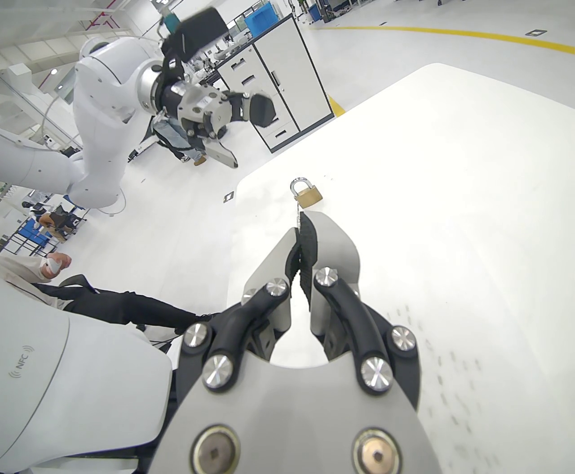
Is the camera closer to point <152, 172> than to point <444, 150>? Reply YES or NO. Answer: NO
Tell me if the padlock at <309, 196> is farther away than point <273, 37>. Reply YES or NO. Answer: NO
Along the camera's depth axis, how much farther is point <335, 51> than point <211, 168>? Answer: 1.6 ft
Along the viewing direction, how far away is point <398, 247>? Answer: 0.9 ft
What's the spatial distance between point <367, 70> and the padlock at <309, 196>? Answer: 9.0 ft
What's the camera's distance to point <367, 70>? Answer: 7.9 ft
